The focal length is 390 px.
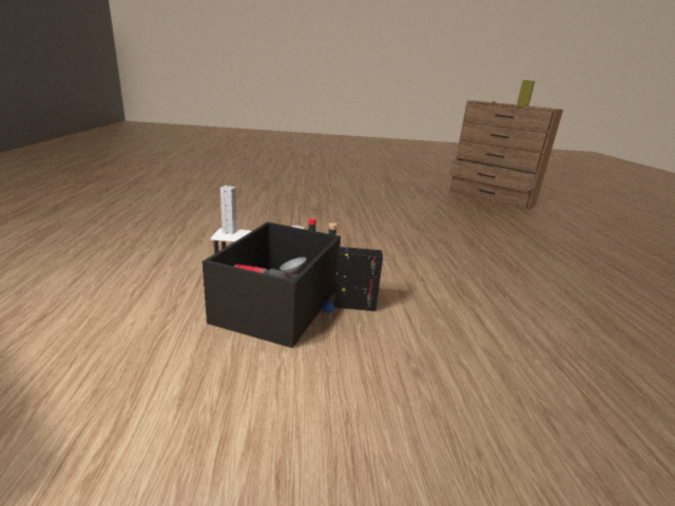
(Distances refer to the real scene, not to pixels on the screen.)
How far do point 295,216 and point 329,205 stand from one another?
0.331 metres

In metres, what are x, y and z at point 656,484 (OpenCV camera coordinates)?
(0.684, 0.496, 0.844)

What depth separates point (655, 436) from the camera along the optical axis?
96.3 cm

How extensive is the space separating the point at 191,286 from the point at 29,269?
62.5 centimetres

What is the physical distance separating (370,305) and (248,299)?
442mm

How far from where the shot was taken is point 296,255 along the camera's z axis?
150.8 cm

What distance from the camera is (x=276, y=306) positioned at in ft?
3.713

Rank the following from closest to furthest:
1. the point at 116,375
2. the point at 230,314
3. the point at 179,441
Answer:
the point at 179,441 < the point at 116,375 < the point at 230,314

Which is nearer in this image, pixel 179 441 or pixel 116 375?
pixel 179 441

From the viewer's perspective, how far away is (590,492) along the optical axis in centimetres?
81.4

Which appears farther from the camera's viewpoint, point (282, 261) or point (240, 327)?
point (282, 261)

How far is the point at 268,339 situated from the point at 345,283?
0.328m

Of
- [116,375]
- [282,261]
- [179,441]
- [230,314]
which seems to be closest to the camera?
[179,441]

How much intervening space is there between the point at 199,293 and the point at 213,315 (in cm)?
22.2

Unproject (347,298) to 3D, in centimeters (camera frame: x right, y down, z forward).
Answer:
(3.5, 16.0, 137.7)

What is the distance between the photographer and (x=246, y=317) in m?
1.187

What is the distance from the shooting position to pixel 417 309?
142.7 cm

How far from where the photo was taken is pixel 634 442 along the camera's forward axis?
0.944m

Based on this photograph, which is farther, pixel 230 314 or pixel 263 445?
pixel 230 314

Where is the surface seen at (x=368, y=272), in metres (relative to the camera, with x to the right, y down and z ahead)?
(0.105, 0.066, 1.331)

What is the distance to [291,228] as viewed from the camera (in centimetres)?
147.1

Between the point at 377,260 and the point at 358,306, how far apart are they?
18.7 centimetres

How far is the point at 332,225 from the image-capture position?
1500 mm
